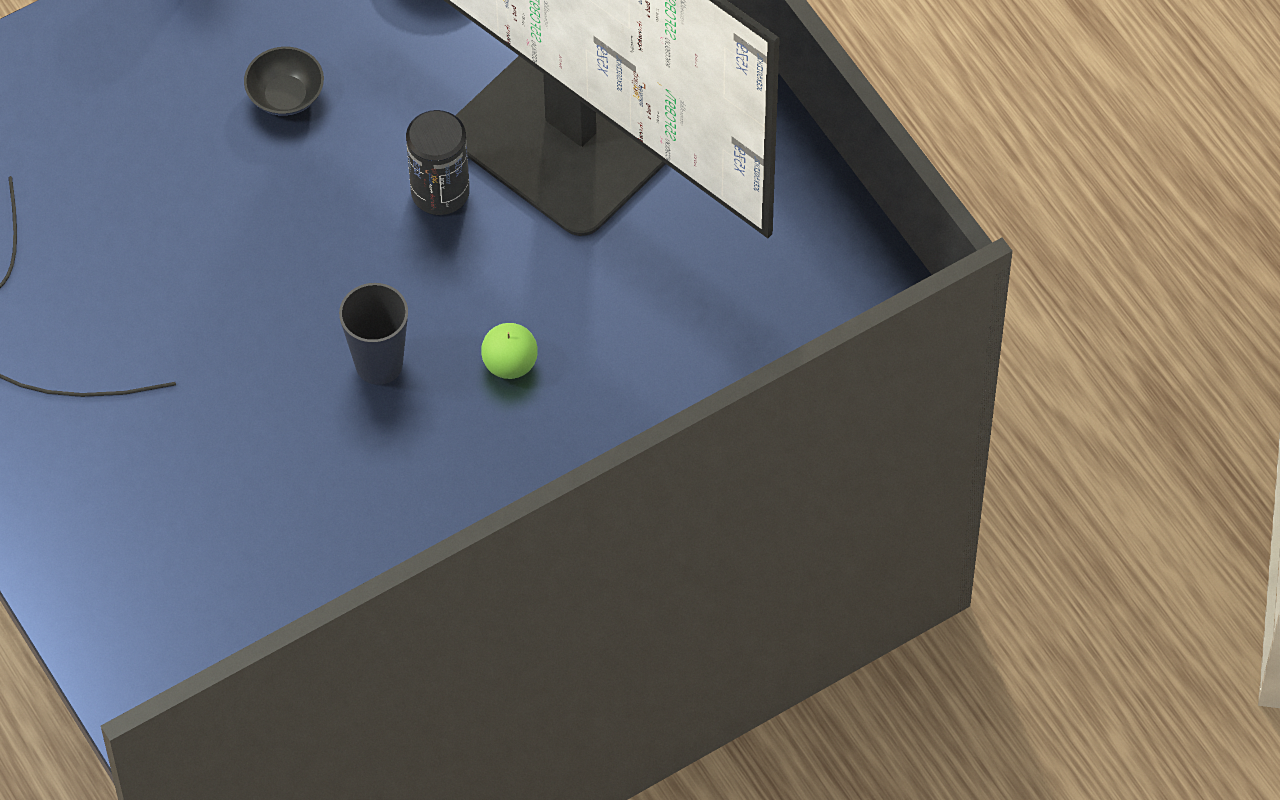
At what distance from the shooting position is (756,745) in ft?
18.82

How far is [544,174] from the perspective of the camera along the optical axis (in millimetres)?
5366

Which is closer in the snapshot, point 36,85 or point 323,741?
point 323,741

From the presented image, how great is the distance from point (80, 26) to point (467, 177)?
0.51 meters

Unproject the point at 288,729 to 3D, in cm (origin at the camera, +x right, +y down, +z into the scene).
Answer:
(-37.0, 34.7, 503.5)

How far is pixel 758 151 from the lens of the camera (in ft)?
16.58

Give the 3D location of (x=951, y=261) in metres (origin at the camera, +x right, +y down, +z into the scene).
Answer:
(0.341, -0.152, 5.231)

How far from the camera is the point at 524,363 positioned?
521.0cm

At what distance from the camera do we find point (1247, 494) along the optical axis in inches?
232.36

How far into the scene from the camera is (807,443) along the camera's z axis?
5198 mm

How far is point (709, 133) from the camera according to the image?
201.02 inches

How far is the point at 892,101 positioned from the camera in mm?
6191

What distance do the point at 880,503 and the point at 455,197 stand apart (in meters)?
0.60

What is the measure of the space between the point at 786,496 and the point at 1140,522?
0.76 m

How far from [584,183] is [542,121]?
3.77 inches
